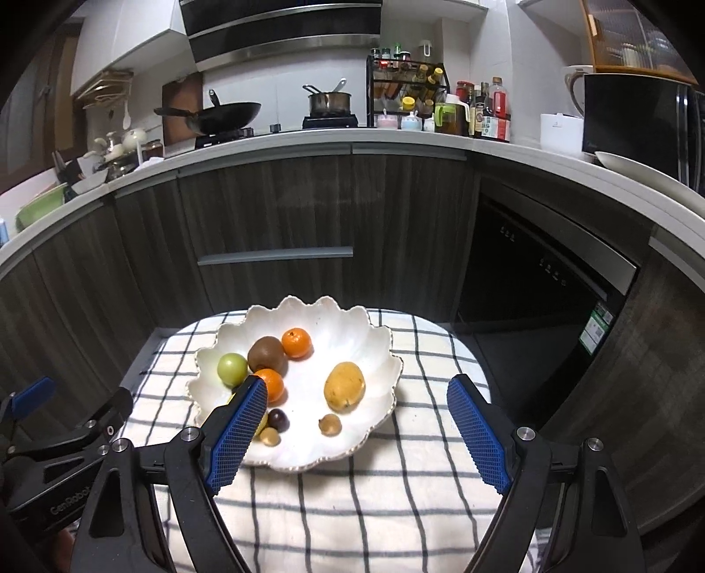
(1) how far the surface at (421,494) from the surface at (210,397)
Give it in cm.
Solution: 29.4 centimetres
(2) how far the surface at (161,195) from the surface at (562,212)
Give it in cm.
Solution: 114.9 centimetres
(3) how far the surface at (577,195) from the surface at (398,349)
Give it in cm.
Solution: 43.3 centimetres
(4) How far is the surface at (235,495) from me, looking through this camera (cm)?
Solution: 23.8 centimetres
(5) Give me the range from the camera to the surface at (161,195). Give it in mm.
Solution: 720 millimetres
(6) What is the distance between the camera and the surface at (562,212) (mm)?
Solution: 390 millimetres
